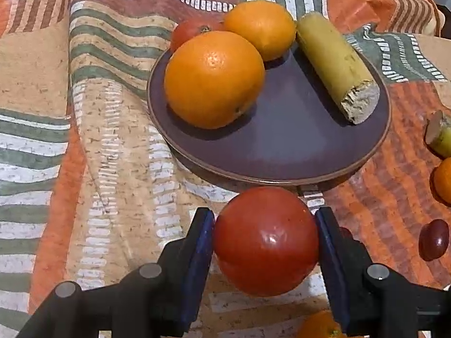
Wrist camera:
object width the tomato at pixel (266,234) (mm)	39
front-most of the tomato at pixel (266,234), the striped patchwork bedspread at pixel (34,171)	tomato
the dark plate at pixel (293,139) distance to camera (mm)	207
